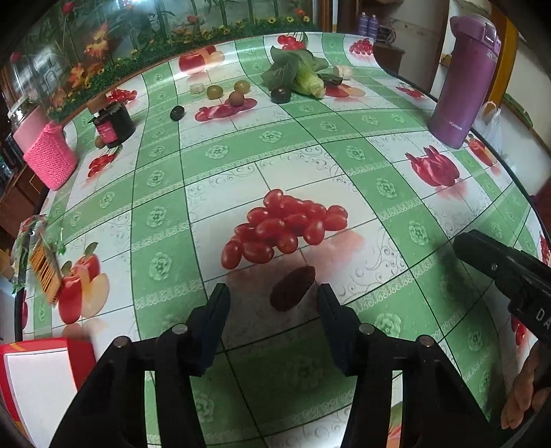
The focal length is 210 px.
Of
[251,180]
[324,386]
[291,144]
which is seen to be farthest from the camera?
[291,144]

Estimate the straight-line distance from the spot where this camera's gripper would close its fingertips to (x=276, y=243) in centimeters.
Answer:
3.1

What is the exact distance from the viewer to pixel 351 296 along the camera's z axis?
123 millimetres

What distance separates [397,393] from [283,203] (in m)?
0.158

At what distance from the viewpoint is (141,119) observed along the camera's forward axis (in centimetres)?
27.2

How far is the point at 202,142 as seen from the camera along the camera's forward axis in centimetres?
21.0

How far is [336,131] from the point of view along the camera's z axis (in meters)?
0.209

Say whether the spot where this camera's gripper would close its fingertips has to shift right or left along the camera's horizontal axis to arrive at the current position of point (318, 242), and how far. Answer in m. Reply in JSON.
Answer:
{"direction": "right", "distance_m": 0.030}

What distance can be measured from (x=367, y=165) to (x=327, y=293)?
13.4 centimetres

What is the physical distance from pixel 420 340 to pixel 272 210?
12.7 cm

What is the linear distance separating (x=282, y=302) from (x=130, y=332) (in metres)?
0.111

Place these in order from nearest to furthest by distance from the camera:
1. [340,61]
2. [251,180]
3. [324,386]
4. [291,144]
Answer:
[324,386] < [251,180] < [291,144] < [340,61]

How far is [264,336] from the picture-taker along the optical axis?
114 millimetres

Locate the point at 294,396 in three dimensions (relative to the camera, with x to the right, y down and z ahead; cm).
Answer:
(1.2, 9.3, 9.4)

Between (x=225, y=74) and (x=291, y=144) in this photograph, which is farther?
(x=225, y=74)

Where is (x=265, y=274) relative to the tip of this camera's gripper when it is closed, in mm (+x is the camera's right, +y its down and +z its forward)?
(-5, -8, 2)

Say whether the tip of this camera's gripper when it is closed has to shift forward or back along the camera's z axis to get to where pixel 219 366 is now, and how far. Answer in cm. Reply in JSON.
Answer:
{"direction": "back", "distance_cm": 2.6}

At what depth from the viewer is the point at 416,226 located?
14.5cm

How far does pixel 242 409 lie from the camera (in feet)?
0.297

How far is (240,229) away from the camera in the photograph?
0.150 metres

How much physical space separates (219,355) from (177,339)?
0.168ft

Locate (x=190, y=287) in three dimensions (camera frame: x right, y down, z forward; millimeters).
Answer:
(-54, 36, 130)

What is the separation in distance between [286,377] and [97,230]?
21.0cm

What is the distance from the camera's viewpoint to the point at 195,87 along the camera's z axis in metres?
0.286

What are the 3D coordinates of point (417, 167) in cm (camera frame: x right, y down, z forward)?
(15.4, -7.0, 18.1)

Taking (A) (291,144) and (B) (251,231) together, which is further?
(A) (291,144)

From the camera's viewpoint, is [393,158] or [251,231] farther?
[393,158]
